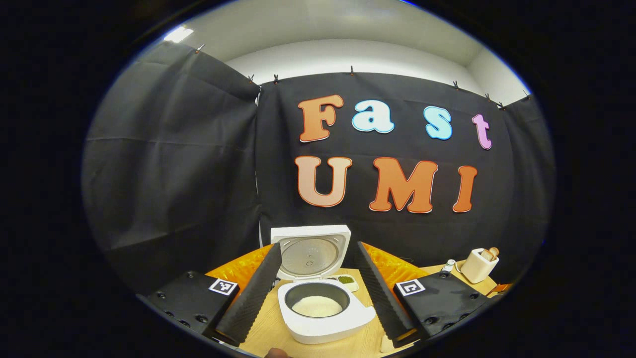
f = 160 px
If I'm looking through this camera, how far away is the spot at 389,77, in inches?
From the lens, the spot at 389,77 is about 29.5 inches away.
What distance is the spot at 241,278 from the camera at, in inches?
From the viewpoint of this photo, the spot at 241,278 is 3.1 inches away.
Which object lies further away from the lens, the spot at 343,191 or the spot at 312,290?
As for the spot at 343,191 and the spot at 312,290, the farther away is the spot at 343,191.
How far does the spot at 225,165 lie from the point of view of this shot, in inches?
The camera sees the spot at 225,165 at a depth of 29.8 inches.
